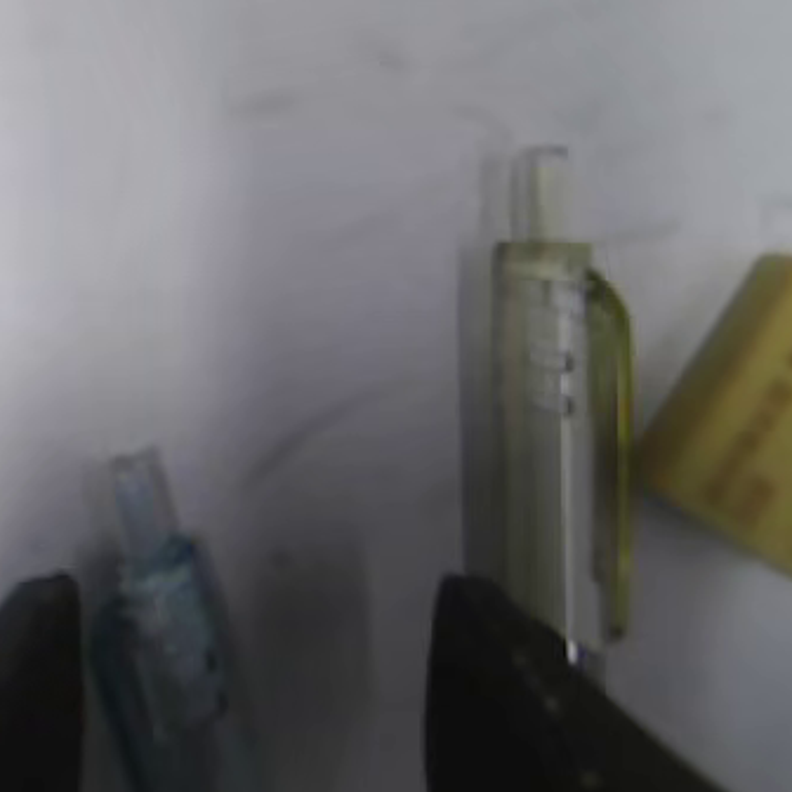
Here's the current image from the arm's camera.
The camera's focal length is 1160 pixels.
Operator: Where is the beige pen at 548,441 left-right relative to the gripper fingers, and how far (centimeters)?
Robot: 3.4cm right
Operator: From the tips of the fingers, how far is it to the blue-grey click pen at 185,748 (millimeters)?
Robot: Roughly 18mm
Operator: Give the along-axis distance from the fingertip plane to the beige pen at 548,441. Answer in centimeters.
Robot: Roughly 2.1cm
